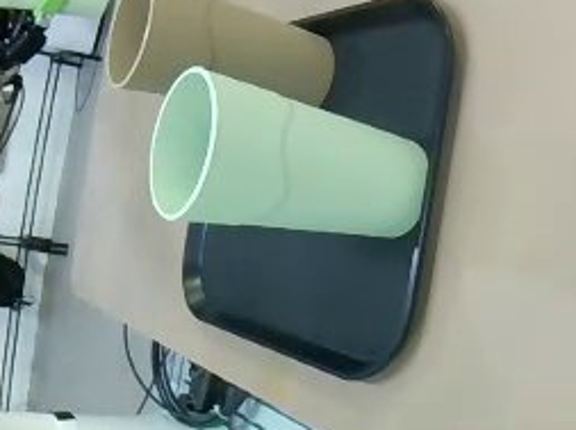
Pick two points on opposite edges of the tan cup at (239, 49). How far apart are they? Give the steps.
Actual size ~ 17.1 cm
Opposite edges: (111, 26), (333, 66)
Size in the image = sqrt((333 - 111)**2 + (66 - 26)**2) = 226 px
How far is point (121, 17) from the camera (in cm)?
58.7
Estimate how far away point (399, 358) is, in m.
0.53
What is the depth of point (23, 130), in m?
4.03
